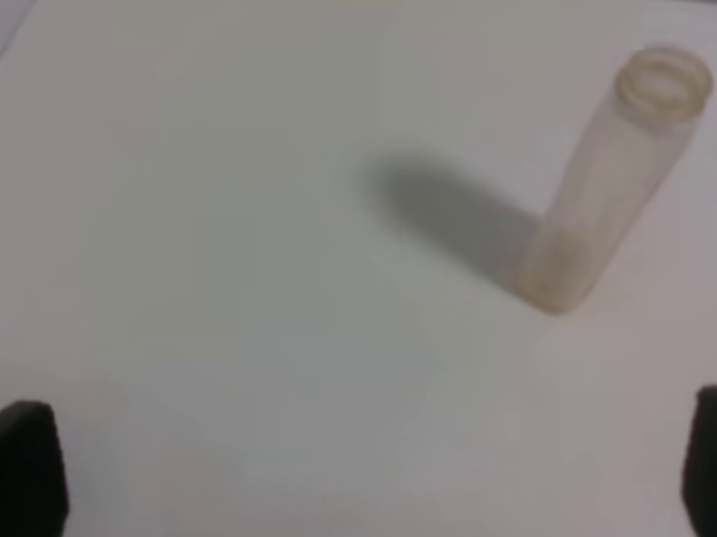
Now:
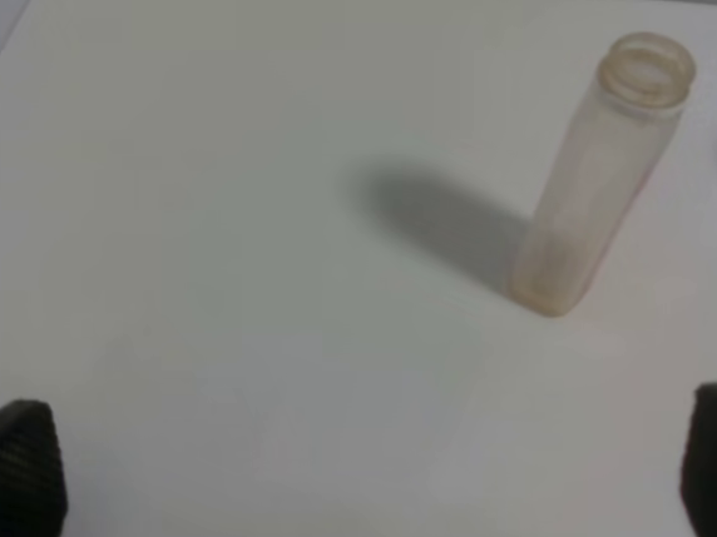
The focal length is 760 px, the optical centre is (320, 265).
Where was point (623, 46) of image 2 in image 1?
[642, 59]
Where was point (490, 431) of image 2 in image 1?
[493, 426]
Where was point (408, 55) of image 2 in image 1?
[423, 46]
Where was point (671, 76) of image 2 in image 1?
[687, 90]
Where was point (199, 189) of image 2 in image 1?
[215, 176]
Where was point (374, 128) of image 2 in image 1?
[388, 119]
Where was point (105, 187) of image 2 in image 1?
[122, 170]
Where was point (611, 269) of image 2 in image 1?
[616, 270]
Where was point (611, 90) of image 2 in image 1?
[628, 101]
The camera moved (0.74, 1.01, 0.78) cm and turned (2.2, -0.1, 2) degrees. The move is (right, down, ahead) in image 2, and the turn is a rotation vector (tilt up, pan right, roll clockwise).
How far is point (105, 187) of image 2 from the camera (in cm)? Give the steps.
In image 1: (122, 170)
Lens distortion: small
Corrected for the turn = (122, 170) rotated by (-2.2, 0.1, -2) degrees = (122, 206)
Parallax in y = 206 − 187 = 19 px
Pixels from centre = 206 − 265 = -59 px
Depth = (focal length × move down − pixels from centre × move ahead) ÷ parallax = (760 × 1.01 − (-59) × 0.78) ÷ 19 = (767.6 − (-46.02)) ÷ 19 = 813.62 ÷ 19 = 42.8 cm
